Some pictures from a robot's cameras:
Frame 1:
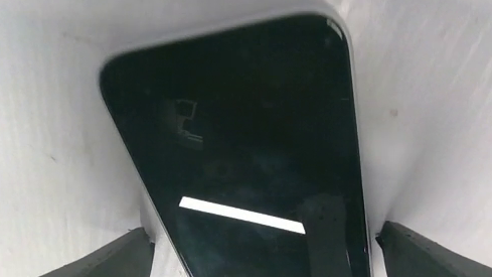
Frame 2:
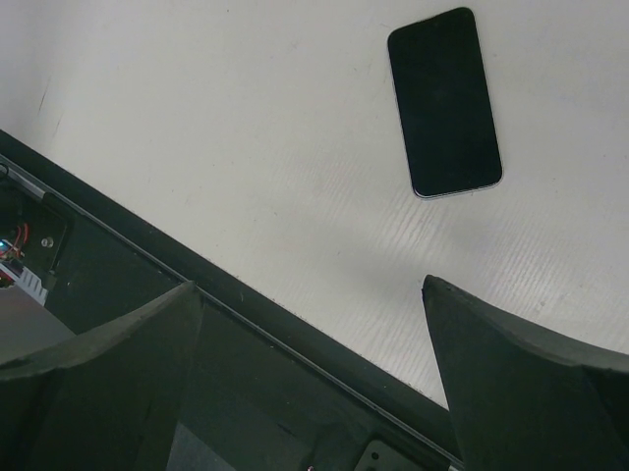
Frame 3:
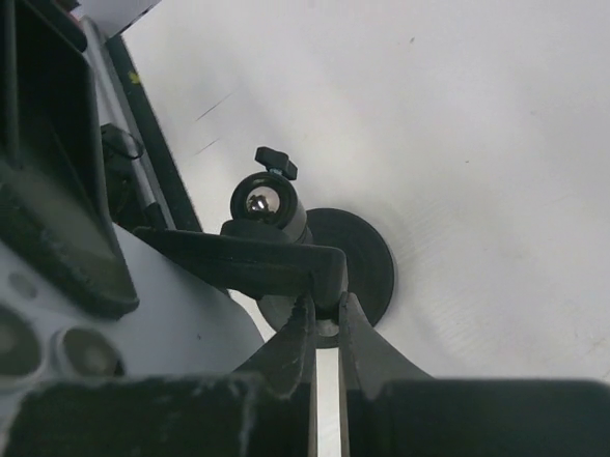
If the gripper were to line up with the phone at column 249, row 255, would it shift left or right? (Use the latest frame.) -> left
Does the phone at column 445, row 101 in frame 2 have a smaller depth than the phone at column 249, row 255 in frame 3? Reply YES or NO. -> NO
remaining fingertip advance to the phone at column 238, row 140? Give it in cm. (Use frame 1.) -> 0.9 cm
